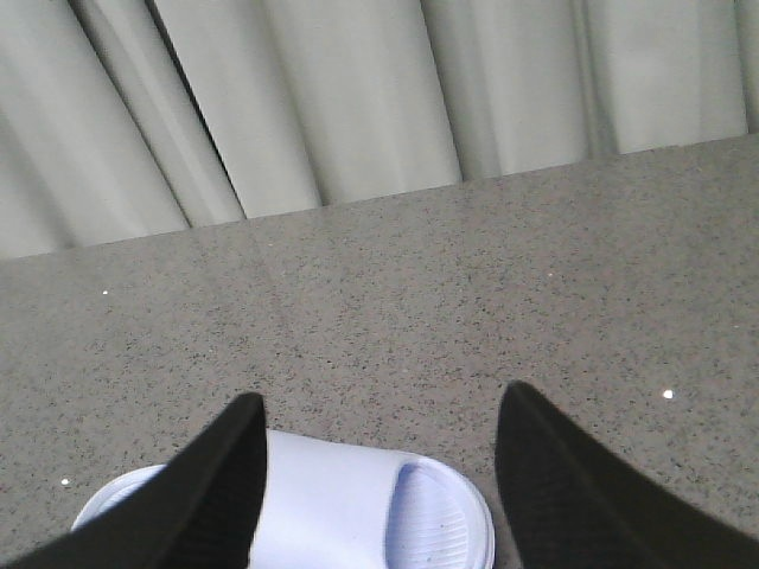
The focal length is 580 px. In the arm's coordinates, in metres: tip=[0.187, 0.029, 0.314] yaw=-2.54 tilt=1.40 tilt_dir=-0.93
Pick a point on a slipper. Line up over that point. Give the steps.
Slipper: at (346, 506)
Where the gripper would land: below the picture
Gap right in the picture ≈ -0.057 m
Gap up in the picture ≈ 0.103 m
Picture right, in the arm's axes = (cos(yaw), sin(yaw)) = (cos(-2.54), sin(-2.54)) = (-0.824, -0.566)
Picture up, in the arm's axes = (-sin(yaw), cos(yaw)) = (0.566, -0.824)
Move = gap right * picture right + gap up * picture up = -0.057 * (-0.824, -0.566) + 0.103 * (0.566, -0.824) = (0.105, -0.053) m
New position = tip + move = (0.187, 0.029) + (0.105, -0.053) = (0.292, -0.024) m
Length of the move = sqrt(0.105^2 + (-0.053)^2) = 0.118 m
Lined up before the move (within 0.02 m)? 0.118 >= 0.02, so no
